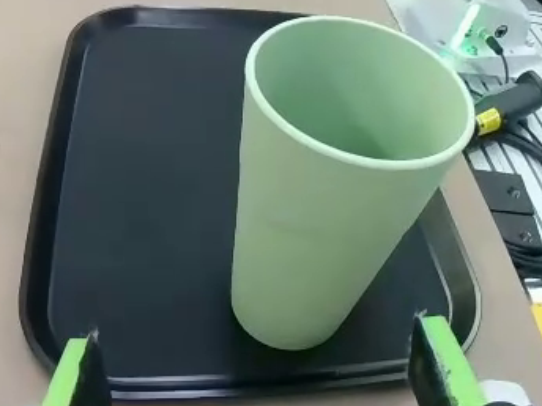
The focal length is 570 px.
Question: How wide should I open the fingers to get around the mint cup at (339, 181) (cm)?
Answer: 7.6 cm

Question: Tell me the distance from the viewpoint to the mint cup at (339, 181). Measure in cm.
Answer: 19.0 cm

